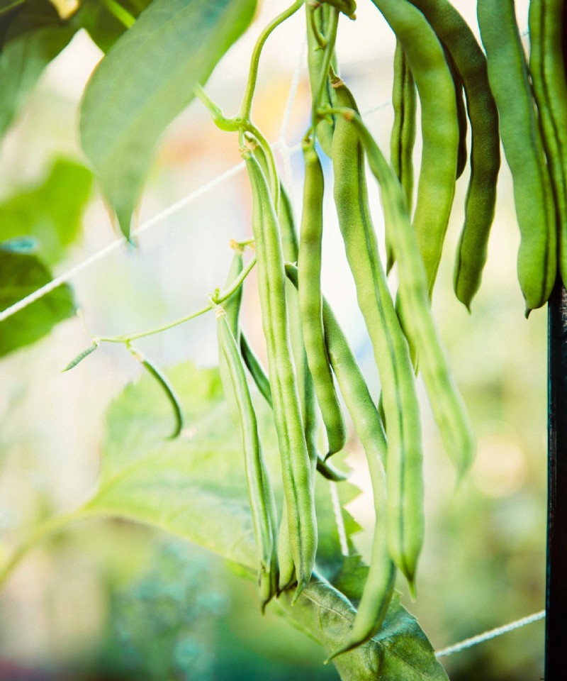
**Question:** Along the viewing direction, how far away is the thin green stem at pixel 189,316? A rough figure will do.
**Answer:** 0.34 metres

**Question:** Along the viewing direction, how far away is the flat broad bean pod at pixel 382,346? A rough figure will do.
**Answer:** 0.27 metres

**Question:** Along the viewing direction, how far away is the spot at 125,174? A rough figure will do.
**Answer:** 0.28 metres

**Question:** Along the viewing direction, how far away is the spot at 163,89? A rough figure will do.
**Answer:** 0.28 metres

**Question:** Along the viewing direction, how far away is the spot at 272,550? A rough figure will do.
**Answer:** 0.31 metres

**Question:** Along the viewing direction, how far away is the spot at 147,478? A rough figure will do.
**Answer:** 0.47 metres

